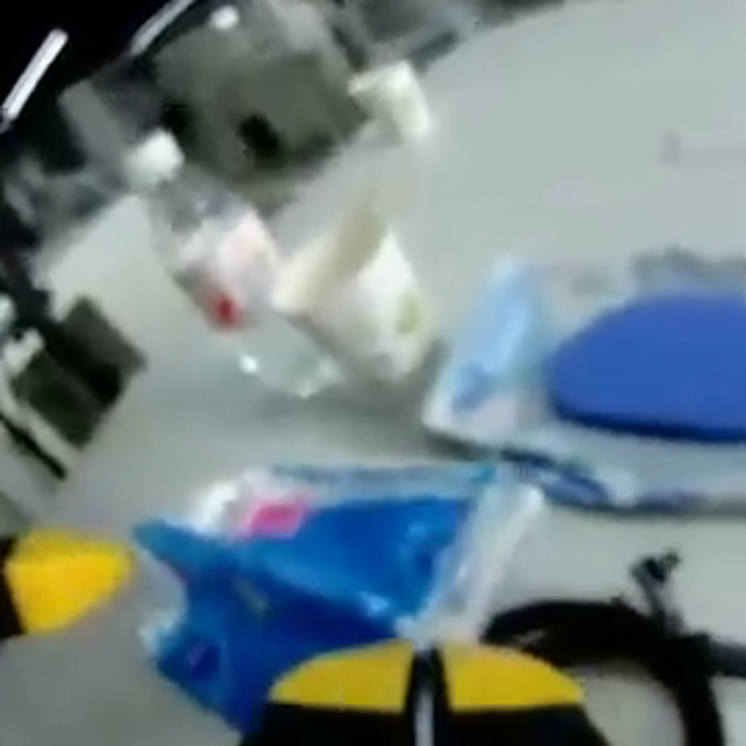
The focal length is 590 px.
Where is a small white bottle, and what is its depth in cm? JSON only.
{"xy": [214, 241], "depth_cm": 28.7}
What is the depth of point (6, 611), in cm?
14.9
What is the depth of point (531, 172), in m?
0.422
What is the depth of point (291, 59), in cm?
303.6
